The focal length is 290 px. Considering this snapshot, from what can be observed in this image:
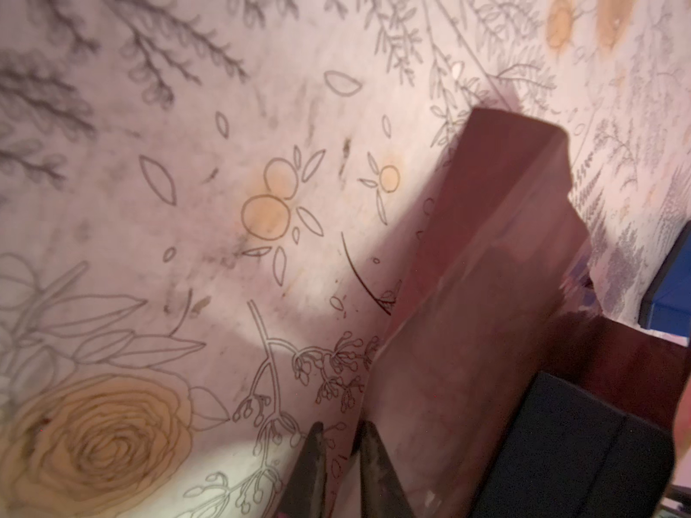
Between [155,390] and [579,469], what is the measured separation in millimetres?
244

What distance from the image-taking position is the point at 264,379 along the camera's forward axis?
0.087 meters

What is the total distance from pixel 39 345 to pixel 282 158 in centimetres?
6.3

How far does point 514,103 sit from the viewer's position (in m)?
0.123

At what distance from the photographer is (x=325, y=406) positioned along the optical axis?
10.4 cm

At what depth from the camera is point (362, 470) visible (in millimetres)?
77

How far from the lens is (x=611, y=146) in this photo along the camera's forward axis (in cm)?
19.1

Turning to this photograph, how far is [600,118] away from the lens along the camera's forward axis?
0.171m

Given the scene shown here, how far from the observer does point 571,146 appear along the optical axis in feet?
0.524

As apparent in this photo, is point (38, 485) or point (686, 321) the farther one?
point (686, 321)

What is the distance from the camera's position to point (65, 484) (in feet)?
0.210

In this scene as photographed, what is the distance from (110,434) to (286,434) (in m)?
0.050

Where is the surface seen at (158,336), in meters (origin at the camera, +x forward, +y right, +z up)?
(0.068, -0.045, -0.018)

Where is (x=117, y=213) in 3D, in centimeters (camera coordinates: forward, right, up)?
(5.9, -4.6, 0.9)

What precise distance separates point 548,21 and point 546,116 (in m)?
0.034

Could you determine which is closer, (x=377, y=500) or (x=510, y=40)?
(x=377, y=500)

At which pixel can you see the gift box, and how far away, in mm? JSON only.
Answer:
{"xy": [571, 452], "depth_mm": 186}
